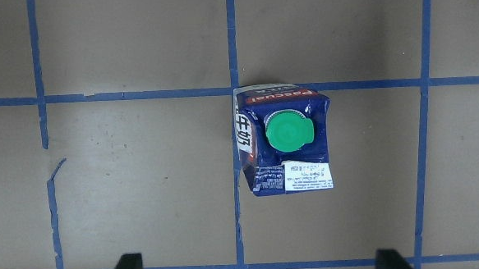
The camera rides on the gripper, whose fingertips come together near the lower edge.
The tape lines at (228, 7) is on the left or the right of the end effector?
Pretty sure it's left.
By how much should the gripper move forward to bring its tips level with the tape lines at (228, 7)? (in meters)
Around 0.326 m forward.
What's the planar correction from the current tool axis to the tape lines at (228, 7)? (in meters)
Go 0.013 m left and 0.163 m up.
